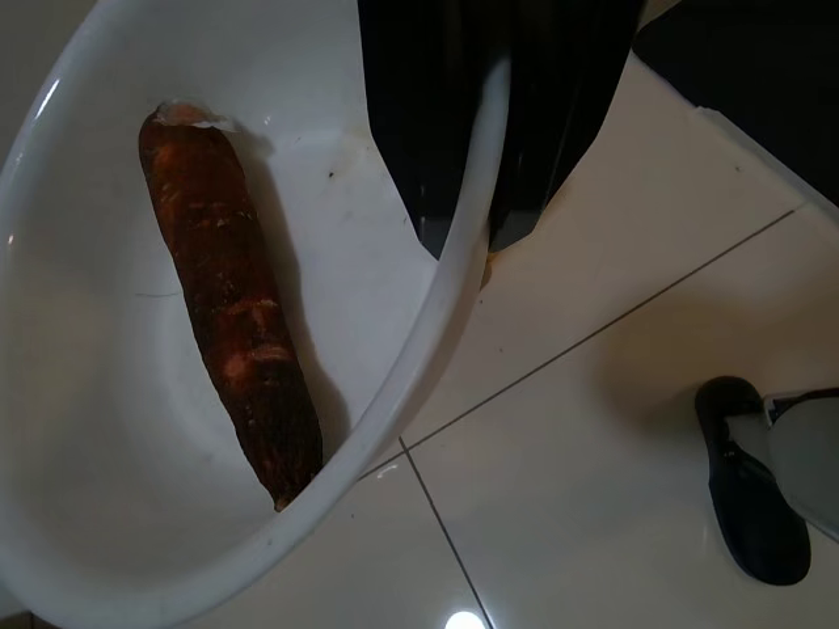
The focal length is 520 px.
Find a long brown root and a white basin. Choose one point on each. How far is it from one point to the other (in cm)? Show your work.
Long brown root: pixel (236, 300), depth: about 12.6 cm
White basin: pixel (79, 526), depth: about 12.3 cm
Difference across the image: about 6.5 cm
Depth difference = 12.6 - 12.3 = 0.3 cm
Distance = sqrt(difference across the image^2 + depth difference^2) = sqrt(6.5^2 + 0.3^2) = 6.5 cm
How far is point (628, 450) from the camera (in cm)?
59.9
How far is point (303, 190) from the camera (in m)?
0.151
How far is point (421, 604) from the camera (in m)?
0.604
